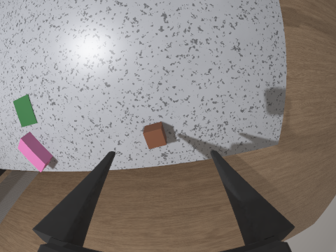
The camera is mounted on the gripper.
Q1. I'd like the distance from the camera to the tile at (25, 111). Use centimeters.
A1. Approximately 24.6 cm.

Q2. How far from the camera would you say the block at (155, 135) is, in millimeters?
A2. Roughly 245 mm from the viewpoint.

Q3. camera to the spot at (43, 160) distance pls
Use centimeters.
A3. Roughly 26.5 cm.

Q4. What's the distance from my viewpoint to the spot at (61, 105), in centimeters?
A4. Looks like 24.9 cm.

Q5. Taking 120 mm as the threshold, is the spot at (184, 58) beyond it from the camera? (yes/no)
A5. yes

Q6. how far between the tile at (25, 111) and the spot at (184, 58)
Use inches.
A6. Roughly 14.3 in in a straight line.

